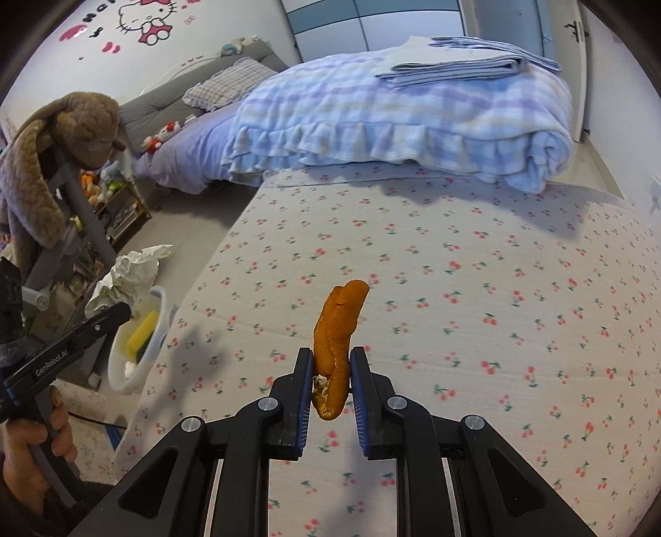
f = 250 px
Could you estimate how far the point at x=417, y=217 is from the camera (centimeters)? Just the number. 29.6
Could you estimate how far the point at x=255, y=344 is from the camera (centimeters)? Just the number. 24.6
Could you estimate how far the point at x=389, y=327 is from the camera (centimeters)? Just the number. 22.5
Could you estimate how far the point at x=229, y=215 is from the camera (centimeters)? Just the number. 102.3
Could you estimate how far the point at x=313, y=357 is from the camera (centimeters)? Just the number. 11.0
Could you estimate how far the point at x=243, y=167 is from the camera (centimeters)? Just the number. 50.4
